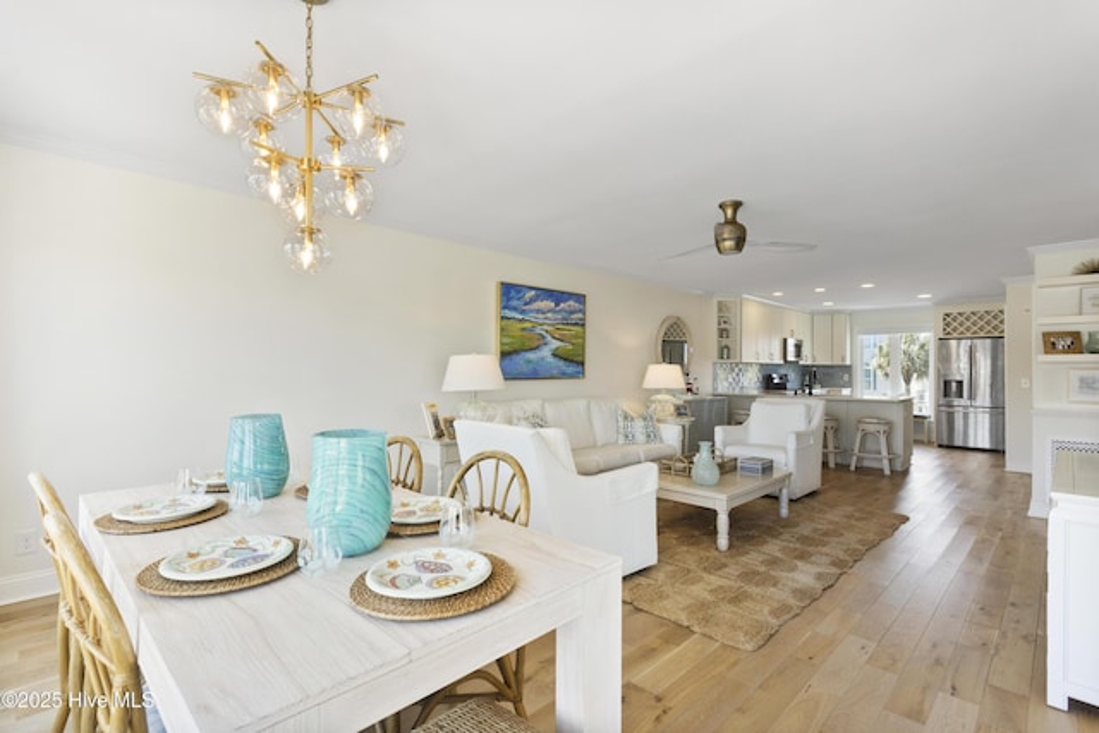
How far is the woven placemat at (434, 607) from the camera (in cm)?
105.3
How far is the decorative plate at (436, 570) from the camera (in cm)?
118.0
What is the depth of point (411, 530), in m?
1.543
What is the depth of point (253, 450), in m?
1.833
